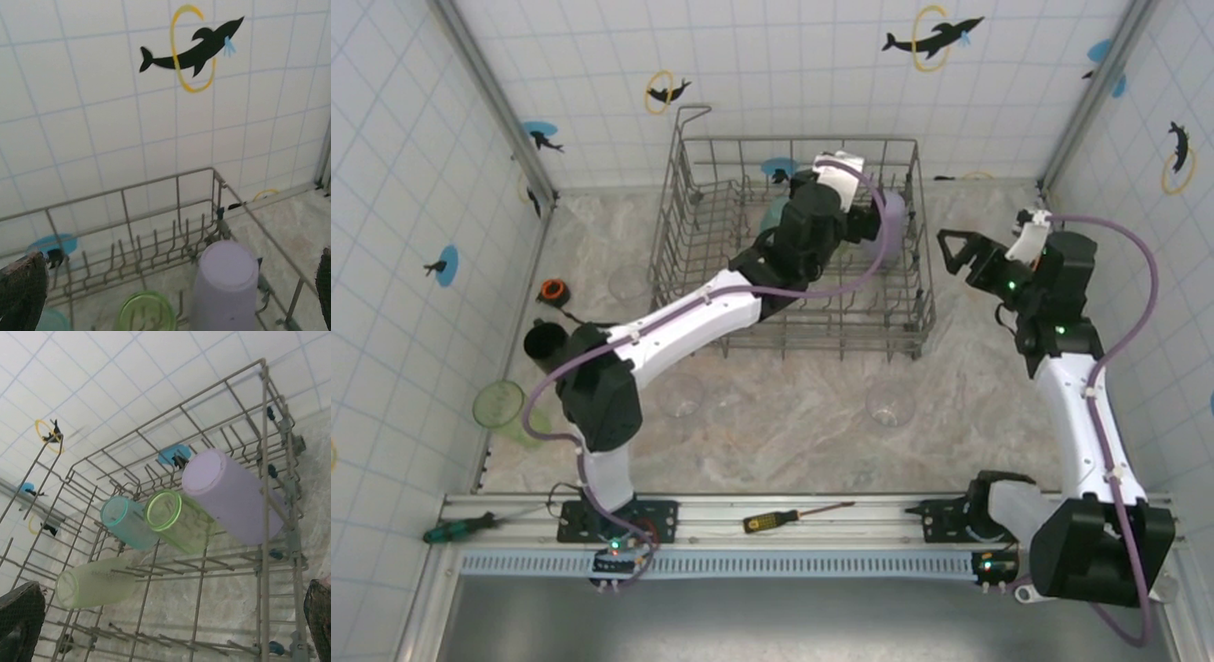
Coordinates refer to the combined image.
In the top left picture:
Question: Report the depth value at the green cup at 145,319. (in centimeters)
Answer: 29.8 cm

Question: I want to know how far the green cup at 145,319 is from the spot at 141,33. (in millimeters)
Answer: 362 mm

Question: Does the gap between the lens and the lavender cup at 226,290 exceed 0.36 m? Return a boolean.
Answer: false

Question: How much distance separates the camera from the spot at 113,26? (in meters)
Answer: 0.380 m

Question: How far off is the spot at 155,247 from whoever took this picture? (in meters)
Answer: 0.504 m

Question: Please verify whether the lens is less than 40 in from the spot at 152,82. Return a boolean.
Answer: true

